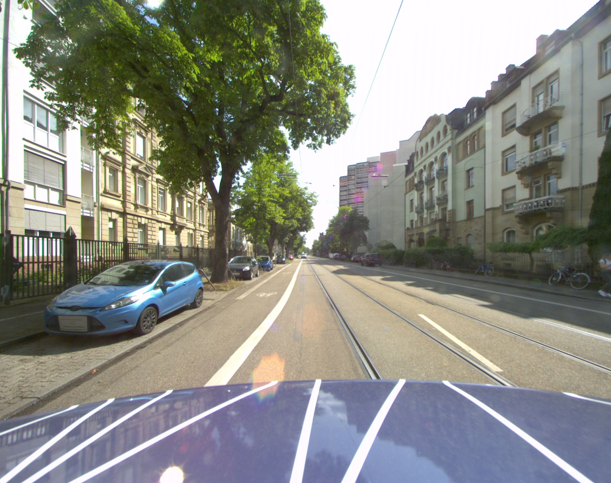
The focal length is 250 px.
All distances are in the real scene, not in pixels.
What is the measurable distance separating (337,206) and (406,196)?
105ft

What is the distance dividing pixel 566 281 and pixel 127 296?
16080 millimetres

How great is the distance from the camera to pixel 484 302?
323 inches

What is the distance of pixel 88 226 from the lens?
57.0ft

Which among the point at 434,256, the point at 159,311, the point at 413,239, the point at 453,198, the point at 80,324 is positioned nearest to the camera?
the point at 80,324

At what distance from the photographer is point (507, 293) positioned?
32.8 ft

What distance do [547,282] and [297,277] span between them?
13778mm

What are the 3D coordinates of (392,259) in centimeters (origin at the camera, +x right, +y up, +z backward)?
(1200, -244, -3313)

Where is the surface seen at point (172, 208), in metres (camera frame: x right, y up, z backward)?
(-13.96, 3.38, -27.32)

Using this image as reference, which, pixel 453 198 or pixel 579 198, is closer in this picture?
pixel 579 198

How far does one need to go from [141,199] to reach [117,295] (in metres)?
21.1

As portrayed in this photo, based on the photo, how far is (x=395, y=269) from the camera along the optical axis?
83.8 feet

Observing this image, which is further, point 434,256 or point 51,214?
point 434,256

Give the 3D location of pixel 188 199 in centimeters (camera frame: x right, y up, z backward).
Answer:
(-1391, 490, -3092)

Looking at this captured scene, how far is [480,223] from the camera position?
24.6 metres

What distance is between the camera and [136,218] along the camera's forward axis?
21.4 meters

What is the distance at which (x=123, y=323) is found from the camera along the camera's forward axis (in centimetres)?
467

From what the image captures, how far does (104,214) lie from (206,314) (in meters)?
16.0

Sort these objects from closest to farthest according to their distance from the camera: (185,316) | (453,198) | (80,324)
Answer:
(80,324) < (185,316) < (453,198)

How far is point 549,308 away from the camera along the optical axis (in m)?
7.09

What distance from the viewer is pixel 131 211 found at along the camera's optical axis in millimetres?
20862

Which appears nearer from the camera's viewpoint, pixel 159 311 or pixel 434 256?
pixel 159 311

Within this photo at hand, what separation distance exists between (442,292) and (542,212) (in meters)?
13.2
